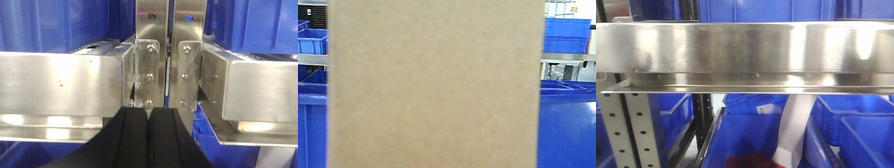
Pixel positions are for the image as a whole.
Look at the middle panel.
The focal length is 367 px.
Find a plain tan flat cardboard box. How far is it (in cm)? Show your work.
Location: (434, 139)
Endpoints: (328, 147), (536, 147)
Span in the image = 536 − 328 = 208 px
Actual span ≈ 4.8 cm
Distance = focal length × actual span / span in the image = 367 × 4.8 / 208 = 8.5 cm
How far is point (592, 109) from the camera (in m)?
0.617
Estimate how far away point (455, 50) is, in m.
0.082
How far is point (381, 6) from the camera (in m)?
0.081
